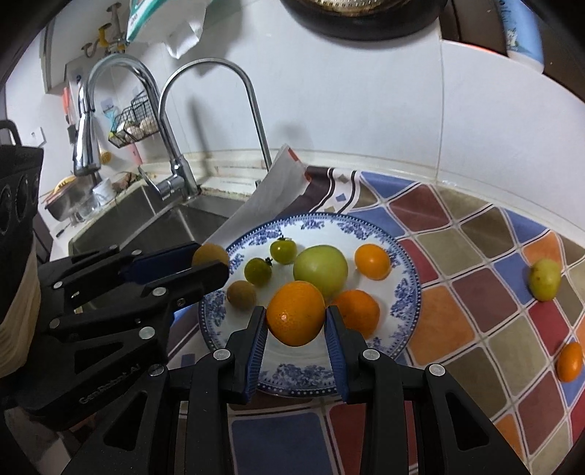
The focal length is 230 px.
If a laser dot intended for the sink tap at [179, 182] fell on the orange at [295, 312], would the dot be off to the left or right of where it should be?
right
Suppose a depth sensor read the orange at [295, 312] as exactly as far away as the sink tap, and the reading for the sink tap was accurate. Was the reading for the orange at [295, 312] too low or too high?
too high
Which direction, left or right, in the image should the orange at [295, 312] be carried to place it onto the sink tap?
left
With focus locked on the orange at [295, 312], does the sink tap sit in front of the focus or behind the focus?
behind the focus
